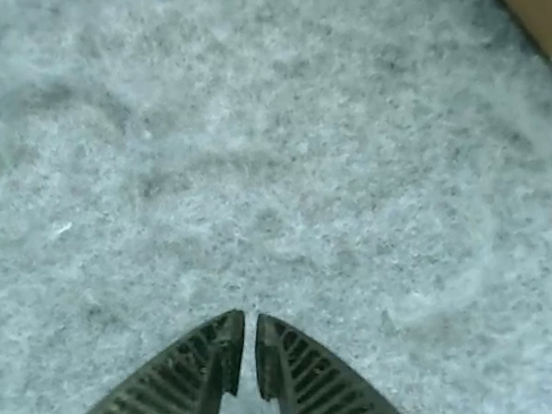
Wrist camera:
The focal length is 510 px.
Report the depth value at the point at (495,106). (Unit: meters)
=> 0.142 m.
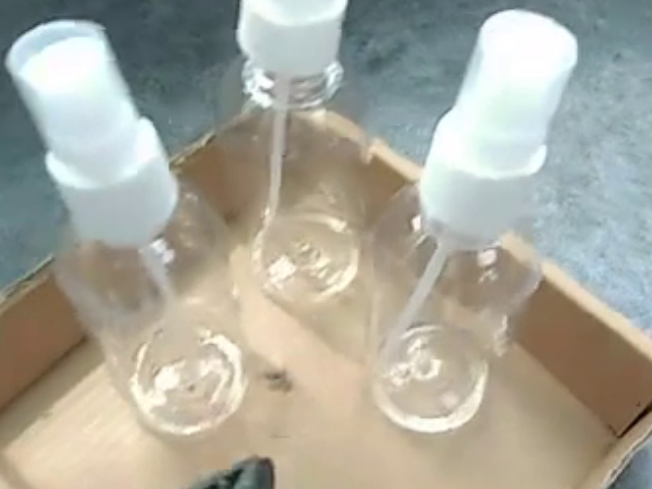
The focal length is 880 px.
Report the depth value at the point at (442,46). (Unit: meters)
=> 0.360 m.
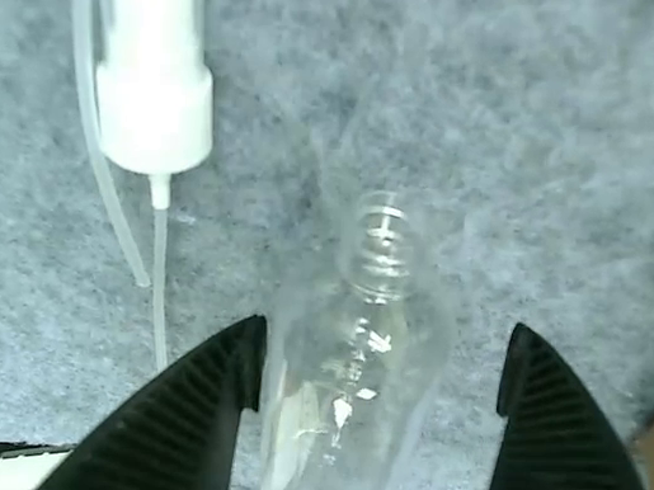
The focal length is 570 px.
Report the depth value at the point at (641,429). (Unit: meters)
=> 0.171 m.
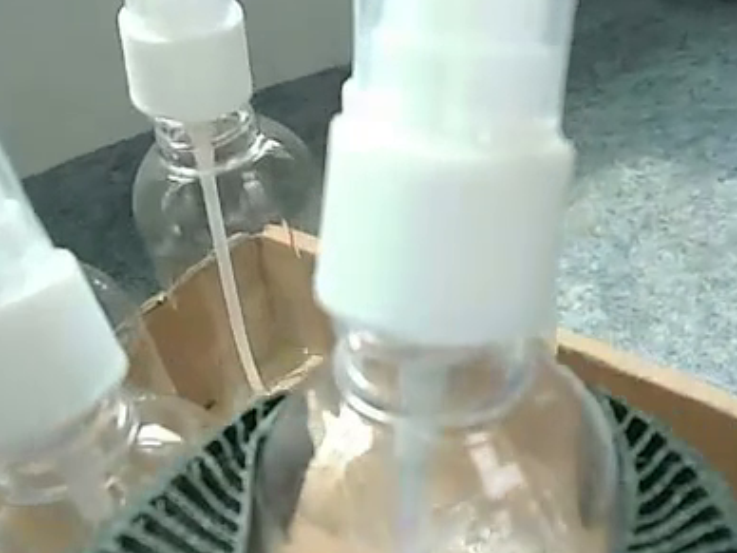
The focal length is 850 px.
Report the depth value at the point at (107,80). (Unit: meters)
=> 0.364 m.
